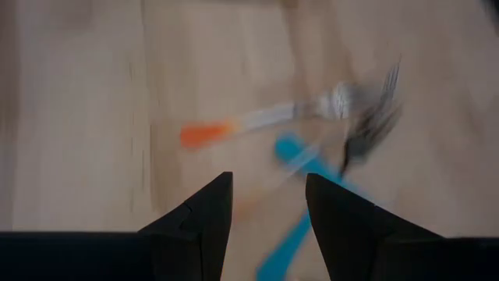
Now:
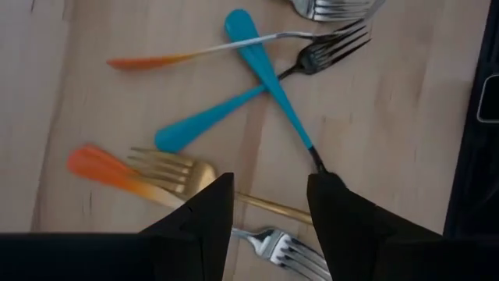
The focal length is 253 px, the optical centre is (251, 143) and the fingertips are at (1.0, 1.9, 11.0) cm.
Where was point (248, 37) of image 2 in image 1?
[295, 153]
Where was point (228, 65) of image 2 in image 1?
[291, 185]
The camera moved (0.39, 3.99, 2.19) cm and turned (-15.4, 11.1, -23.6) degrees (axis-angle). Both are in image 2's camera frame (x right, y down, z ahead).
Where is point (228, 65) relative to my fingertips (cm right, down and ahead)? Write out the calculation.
In image 1: (291, 185)
Lens distortion: small
With the camera's turn undone = (291, 185) rotated by (15.4, -11.1, 23.6) degrees = (237, 120)
Shift in y = 120 - 65 = 55 px
Pixels from centre = 120 - 143 = -23 px
Depth = (focal length * move down - pixels from centre * move ahead) / shift = (253 * 3.99 - (-23) * 2.19) / 55 = (1009.47 - (-50.37)) / 55 = 1059.84 / 55 = 19.3 cm
Right of the camera = (x - centre x) * depth / focal length = (228 - 251) * 19.3 / 253 = -1.8 cm
Down from the camera = (y - centre y) * depth / focal length = (65 - 143) * 19.3 / 253 = -6.0 cm
Offset = (right, down, depth) - fingertips = (-1.8, -6.0, 19.3) - (1.0, 1.9, 11.0) = (-2.8, -7.9, 8.3) cm
Would the fingertips close on that exact spot? no
